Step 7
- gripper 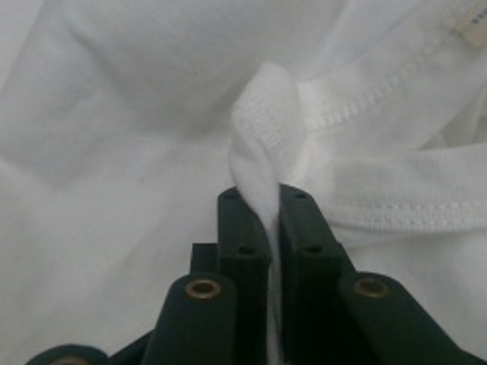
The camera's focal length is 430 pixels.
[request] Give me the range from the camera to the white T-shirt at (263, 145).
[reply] 107 mm
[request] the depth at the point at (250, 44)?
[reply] 137 mm
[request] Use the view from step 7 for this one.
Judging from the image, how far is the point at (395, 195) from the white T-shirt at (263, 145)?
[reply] 34 mm
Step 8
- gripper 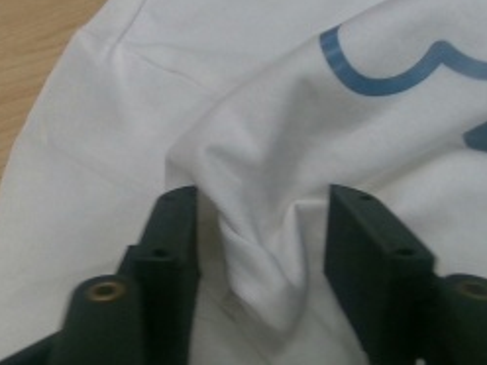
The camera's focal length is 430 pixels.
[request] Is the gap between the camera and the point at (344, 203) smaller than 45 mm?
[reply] no
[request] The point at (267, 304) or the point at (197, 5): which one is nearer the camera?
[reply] the point at (267, 304)
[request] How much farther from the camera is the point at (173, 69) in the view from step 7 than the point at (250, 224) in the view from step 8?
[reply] 31 mm
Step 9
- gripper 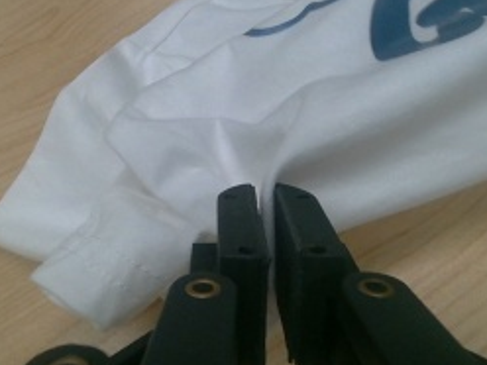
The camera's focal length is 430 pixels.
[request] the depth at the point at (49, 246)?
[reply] 147 mm
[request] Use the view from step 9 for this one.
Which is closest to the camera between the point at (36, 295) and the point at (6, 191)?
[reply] the point at (36, 295)
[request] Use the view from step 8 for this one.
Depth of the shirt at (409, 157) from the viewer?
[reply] 105 mm
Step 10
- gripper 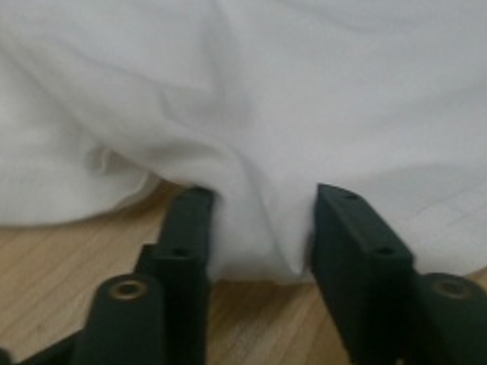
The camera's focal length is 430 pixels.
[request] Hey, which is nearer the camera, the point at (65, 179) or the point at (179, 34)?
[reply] the point at (65, 179)
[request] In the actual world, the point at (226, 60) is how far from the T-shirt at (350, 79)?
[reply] 40 mm
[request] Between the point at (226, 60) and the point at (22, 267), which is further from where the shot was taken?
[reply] the point at (226, 60)
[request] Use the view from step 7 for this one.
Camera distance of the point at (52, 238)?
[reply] 98 mm
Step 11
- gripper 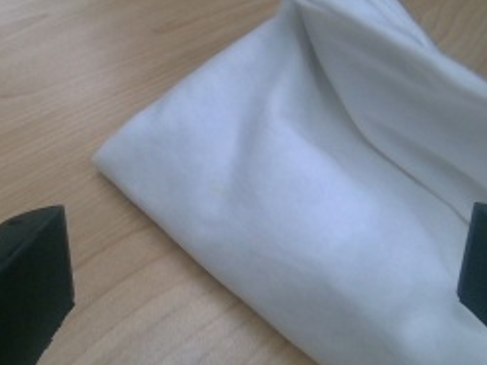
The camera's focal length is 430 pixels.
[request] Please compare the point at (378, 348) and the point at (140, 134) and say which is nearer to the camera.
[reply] the point at (378, 348)
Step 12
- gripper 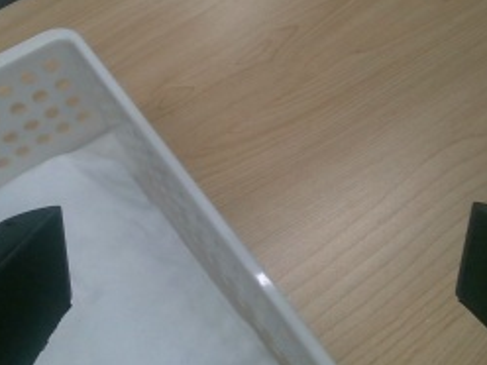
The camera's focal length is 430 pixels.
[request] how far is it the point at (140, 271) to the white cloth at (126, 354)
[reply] 45 mm
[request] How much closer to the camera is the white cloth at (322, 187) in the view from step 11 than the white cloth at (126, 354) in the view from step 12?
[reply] 79 mm
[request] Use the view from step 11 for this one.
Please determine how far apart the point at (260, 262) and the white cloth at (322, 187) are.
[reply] 31 mm
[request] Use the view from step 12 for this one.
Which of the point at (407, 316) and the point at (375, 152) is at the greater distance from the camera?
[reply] the point at (375, 152)
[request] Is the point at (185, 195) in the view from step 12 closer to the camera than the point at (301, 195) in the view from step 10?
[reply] no
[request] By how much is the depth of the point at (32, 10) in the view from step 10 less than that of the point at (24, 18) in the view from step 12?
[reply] 237 mm
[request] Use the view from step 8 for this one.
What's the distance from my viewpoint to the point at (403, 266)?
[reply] 70 mm
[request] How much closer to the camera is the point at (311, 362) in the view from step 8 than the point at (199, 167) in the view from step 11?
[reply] 53 mm
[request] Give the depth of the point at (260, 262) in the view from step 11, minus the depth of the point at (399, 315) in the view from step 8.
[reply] 59 mm
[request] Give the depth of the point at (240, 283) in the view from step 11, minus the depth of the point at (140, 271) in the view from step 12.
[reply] -102 mm
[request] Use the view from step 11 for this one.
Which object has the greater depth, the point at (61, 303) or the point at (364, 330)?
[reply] the point at (364, 330)
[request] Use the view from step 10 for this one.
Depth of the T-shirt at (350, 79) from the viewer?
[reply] 140 mm
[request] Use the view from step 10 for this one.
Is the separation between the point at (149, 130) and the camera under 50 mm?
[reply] no
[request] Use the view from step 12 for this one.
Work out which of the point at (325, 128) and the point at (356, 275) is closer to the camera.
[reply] the point at (356, 275)
